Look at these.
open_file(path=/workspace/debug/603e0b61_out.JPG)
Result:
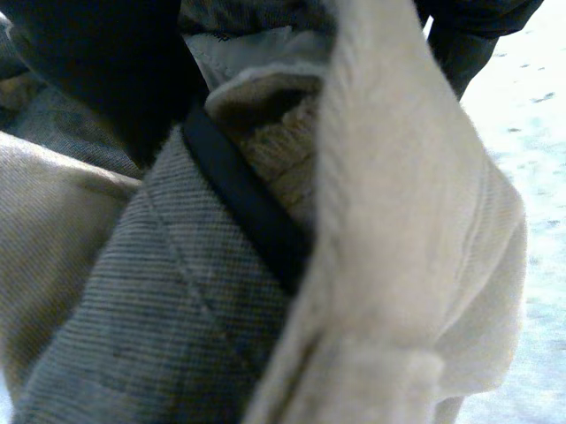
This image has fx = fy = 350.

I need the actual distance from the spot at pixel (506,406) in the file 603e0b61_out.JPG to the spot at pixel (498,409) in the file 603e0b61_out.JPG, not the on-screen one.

1.0 cm.

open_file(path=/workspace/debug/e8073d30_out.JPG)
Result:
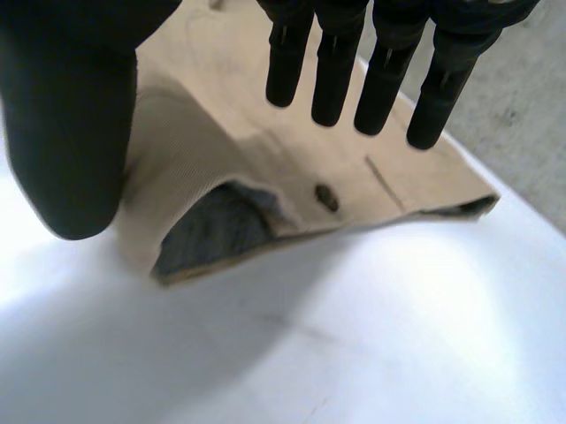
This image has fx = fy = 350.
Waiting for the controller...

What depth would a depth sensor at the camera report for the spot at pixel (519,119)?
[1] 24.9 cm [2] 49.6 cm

2

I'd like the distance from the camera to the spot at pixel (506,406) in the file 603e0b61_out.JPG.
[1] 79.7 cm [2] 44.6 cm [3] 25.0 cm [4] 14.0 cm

2

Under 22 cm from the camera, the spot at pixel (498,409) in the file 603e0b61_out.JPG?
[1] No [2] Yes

1

